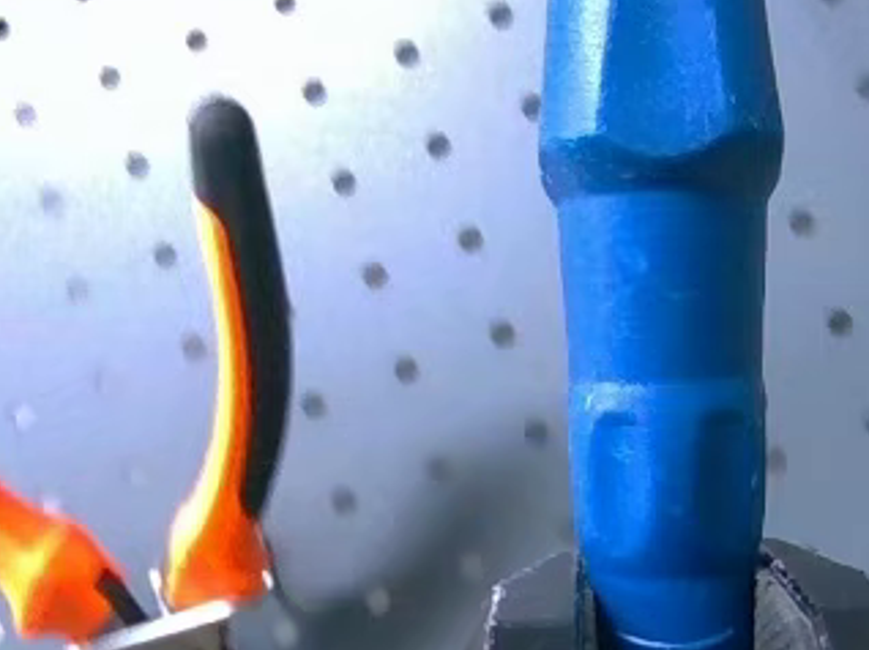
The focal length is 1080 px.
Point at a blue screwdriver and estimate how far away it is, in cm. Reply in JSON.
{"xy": [662, 110], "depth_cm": 8.6}
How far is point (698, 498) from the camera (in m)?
0.091
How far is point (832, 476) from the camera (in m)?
0.252
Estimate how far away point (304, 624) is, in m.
0.263
